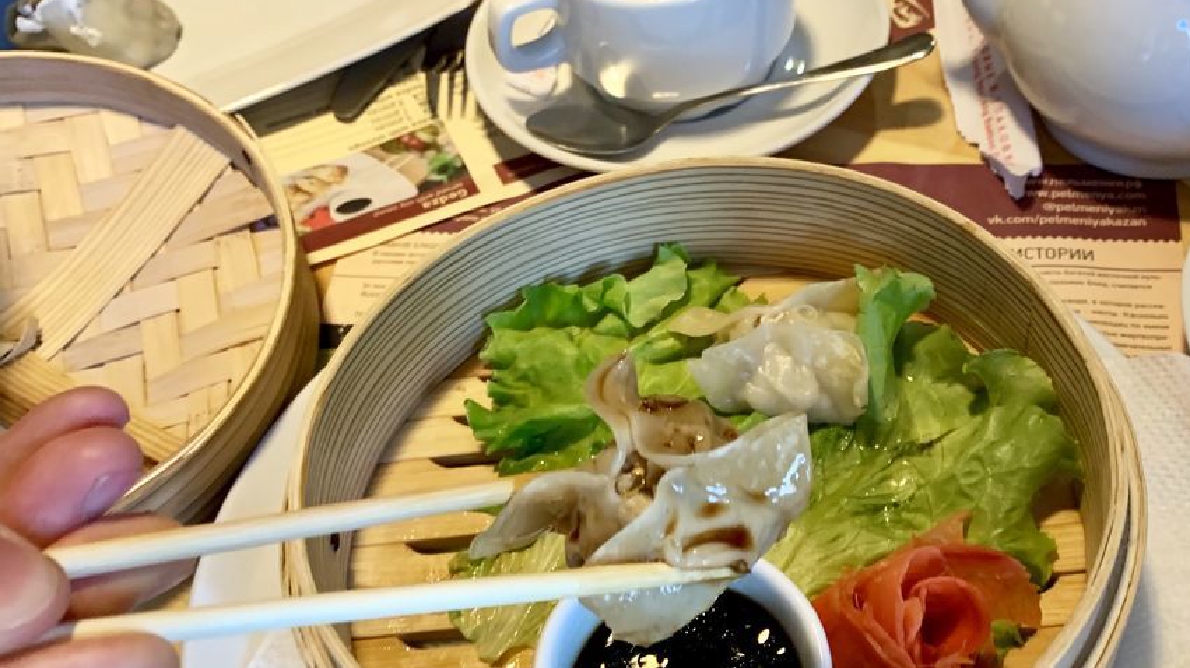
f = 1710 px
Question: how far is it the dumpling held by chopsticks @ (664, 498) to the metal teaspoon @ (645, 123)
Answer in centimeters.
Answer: Estimated: 22.4 centimeters.

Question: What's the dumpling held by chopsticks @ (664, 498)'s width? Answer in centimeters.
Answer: About 6.3 centimeters across.

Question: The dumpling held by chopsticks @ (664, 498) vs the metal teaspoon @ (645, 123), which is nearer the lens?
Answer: The dumpling held by chopsticks is nearer.

